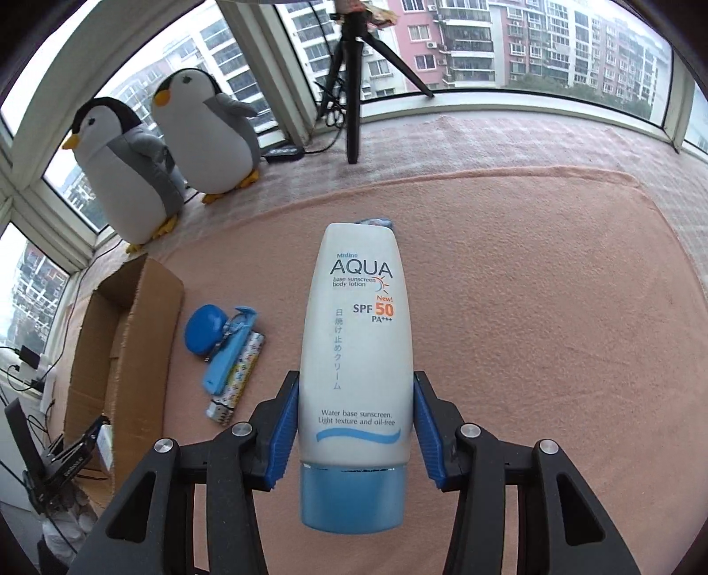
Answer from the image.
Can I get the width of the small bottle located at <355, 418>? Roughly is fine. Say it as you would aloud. Two inches
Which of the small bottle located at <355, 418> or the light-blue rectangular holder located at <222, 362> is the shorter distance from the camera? The small bottle
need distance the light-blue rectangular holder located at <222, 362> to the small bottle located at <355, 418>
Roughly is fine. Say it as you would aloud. Six inches
